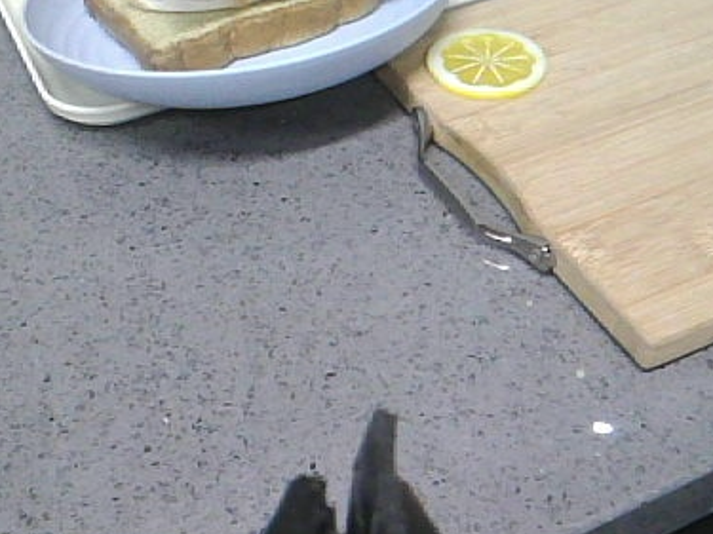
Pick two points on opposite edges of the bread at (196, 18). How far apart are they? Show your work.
Physical size ≈ 13.8 cm
Opposite edges: (101, 23), (370, 11)
Size in the image = √((370 − 101)² + (23 − 11)²) = 269 px
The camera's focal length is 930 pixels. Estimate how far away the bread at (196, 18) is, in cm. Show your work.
Depth = focal length × physical size ÷ size in the image = 930 × 13.8 ÷ 269 = 47.7 cm
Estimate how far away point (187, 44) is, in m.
0.44
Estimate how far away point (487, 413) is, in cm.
34.1
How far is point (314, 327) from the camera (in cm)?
37.2
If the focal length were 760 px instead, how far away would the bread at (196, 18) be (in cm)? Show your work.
Depth = focal length × physical size ÷ size in the image = 760 × 13.8 ÷ 269 = 39.0 cm
